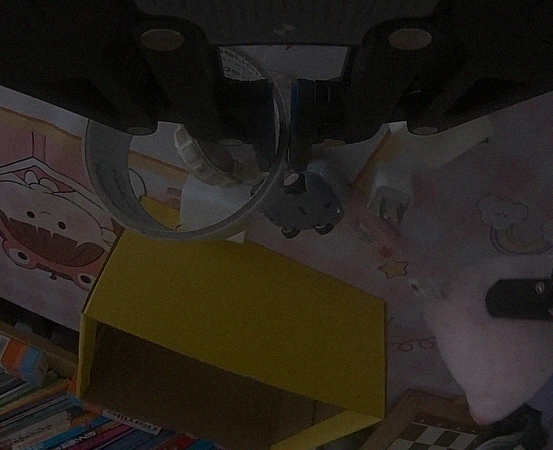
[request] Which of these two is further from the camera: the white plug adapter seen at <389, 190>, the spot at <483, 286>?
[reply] the white plug adapter seen at <389, 190>
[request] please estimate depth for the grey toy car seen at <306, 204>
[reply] 10 in
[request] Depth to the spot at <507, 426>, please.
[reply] 19 in
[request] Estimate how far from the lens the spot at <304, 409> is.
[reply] 17 in
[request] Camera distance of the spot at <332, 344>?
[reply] 13 in
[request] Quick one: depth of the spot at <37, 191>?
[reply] 14 in
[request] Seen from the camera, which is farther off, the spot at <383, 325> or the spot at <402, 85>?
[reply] the spot at <383, 325>
